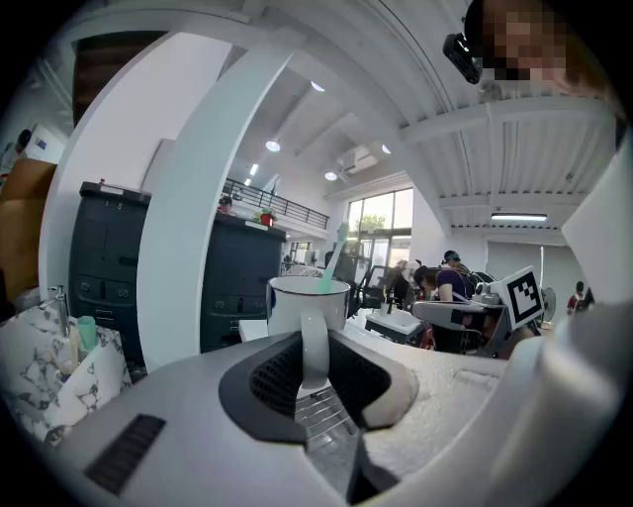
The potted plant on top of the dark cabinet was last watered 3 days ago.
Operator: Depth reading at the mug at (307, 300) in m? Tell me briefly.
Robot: That's 0.11 m.
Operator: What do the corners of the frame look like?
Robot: They're black, cut off by the round edge of a fisheye-style view.
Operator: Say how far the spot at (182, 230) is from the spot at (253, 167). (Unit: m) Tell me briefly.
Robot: About 6.08 m, straight-line.
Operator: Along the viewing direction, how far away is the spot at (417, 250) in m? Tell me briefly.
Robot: The spot at (417, 250) sits about 4.37 m away.
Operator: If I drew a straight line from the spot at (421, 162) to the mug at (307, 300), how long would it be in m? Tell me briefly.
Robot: ~2.59 m
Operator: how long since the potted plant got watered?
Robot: 3 days
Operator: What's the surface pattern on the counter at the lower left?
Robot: It's white with dark, marble-like veining.
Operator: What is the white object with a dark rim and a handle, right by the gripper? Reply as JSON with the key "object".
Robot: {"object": "mug"}
